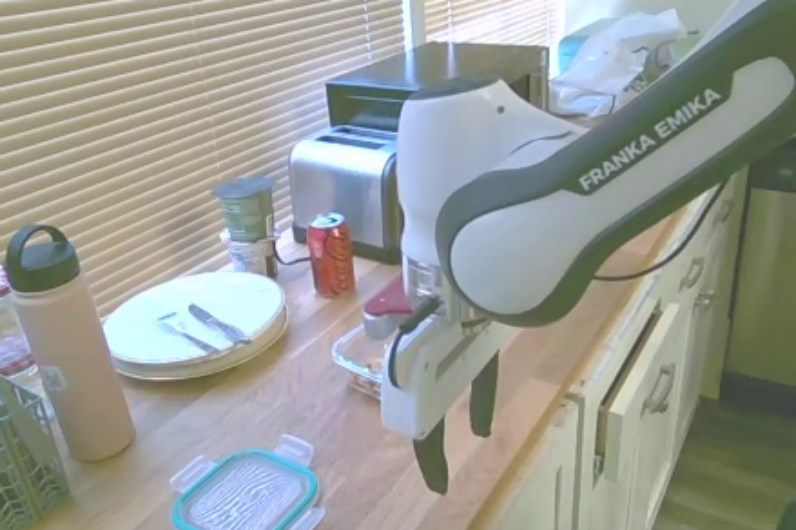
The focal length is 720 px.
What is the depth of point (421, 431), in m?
0.544
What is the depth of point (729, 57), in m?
0.342
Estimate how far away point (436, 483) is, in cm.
62.4
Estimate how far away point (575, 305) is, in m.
0.420
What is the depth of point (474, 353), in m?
0.603
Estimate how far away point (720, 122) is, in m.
0.351
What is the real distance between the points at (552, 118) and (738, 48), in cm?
17.4
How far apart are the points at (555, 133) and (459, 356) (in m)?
0.197
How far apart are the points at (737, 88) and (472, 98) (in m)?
0.189
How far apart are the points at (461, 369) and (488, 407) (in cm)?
10.8
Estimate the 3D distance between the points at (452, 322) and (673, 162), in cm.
23.8
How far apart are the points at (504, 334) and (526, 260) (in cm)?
26.3
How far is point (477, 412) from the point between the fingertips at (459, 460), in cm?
4.8
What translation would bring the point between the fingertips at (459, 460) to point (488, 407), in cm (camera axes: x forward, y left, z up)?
1.0, -2.8, 4.7
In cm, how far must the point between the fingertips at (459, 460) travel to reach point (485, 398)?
6.2
